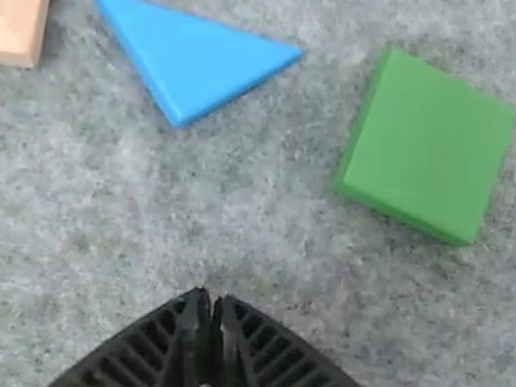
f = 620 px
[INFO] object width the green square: 4 cm
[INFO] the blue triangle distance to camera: 14 cm
